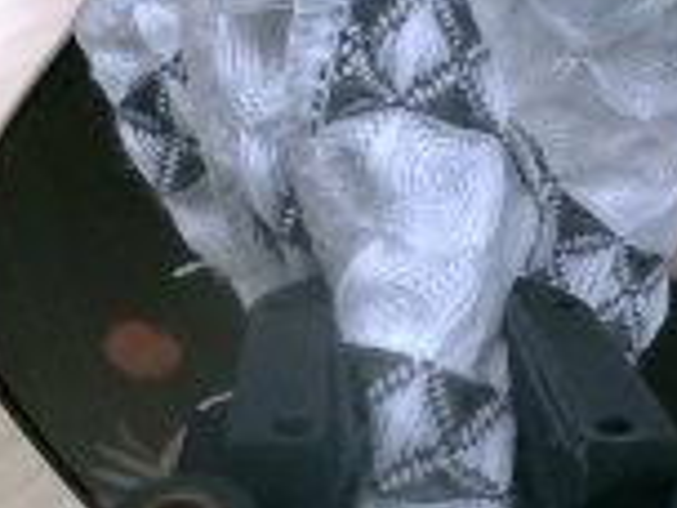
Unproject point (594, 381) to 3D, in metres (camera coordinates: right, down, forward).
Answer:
(0.022, 0.011, 0.081)

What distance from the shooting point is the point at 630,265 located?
0.101 metres

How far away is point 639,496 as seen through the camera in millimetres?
74

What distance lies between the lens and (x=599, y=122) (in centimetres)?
9.7

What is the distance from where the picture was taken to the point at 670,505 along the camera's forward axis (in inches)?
2.81

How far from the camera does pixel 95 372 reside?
185 millimetres

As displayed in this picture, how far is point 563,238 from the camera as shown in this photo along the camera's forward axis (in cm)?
10.0

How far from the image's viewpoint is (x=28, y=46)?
380 millimetres

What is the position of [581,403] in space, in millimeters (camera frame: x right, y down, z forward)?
(20, 12, 79)

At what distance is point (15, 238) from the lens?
0.165m

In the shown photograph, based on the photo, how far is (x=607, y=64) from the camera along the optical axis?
0.313 feet

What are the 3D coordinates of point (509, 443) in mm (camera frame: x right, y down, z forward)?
(16, 17, 88)
